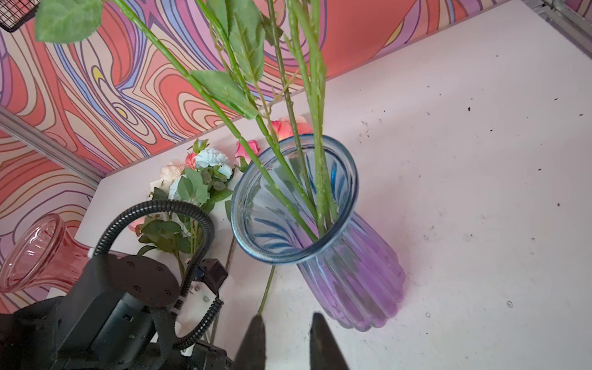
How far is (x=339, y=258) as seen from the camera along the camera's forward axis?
0.234m

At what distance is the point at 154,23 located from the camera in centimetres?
54.7

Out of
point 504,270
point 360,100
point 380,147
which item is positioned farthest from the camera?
point 360,100

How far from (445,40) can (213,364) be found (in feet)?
1.969

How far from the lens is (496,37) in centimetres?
47.3

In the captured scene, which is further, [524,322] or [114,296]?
[524,322]

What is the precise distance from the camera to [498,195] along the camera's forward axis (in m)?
0.350

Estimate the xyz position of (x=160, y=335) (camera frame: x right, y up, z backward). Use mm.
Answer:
(-104, -108, -214)

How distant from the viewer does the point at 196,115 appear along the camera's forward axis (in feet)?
2.366

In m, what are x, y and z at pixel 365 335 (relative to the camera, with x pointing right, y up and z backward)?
(0.080, -0.163, -0.337)

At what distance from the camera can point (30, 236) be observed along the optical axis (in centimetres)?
37.3

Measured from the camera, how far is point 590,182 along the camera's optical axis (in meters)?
0.319

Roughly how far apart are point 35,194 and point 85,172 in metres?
0.144

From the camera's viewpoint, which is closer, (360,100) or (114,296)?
(114,296)

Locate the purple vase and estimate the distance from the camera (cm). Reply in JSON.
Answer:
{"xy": [357, 284], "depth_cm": 26.0}

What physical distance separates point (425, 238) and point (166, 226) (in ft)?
1.453

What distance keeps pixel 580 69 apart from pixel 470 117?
139mm

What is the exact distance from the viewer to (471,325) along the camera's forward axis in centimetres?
30.2

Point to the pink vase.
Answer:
(38, 254)
